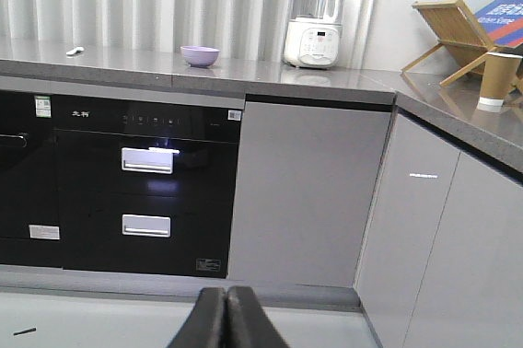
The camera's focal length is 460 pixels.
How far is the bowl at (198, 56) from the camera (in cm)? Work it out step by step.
Physical span: about 11.4 cm
Endpoints: (183, 56), (217, 56)
Span in pixels = 217 - 183 = 34 px
Distance = focal length * physical span / span in pixels = 460 * 11.4 / 34 = 154.2 cm
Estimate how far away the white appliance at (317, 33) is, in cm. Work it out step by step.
Physical span: about 20.8 cm
Endpoints: (287, 32), (340, 34)
Span in pixels = sqrt((340 - 287)^2 + (34 - 32)^2) = 53 px
Distance = focal length * physical span / span in pixels = 460 * 20.8 / 53 = 180.5 cm
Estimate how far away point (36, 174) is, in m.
1.512
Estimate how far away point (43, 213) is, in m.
1.571
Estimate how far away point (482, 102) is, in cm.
123.2
